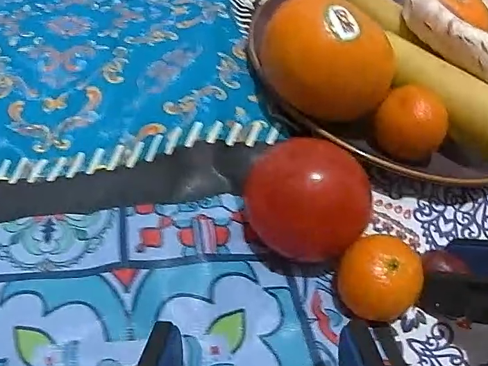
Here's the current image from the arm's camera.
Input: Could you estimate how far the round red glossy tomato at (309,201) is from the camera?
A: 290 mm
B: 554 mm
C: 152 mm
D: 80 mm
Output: C
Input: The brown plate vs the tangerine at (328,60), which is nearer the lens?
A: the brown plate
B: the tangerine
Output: B
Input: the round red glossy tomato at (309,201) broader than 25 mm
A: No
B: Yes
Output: B
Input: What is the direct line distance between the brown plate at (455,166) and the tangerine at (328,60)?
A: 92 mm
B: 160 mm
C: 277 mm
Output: A
